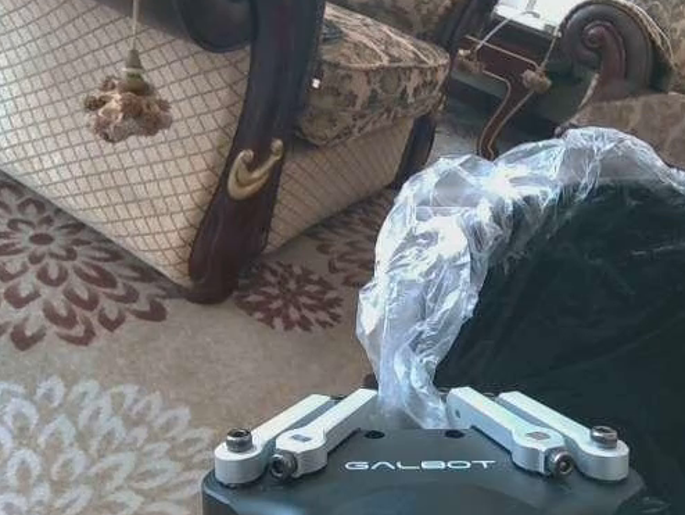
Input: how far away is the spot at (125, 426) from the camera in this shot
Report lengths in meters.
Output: 0.74 m.
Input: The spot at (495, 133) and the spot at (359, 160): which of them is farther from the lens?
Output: The spot at (495, 133).
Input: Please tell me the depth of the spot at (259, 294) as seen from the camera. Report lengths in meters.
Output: 1.04 m.
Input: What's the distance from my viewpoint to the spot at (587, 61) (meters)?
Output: 1.71 m.
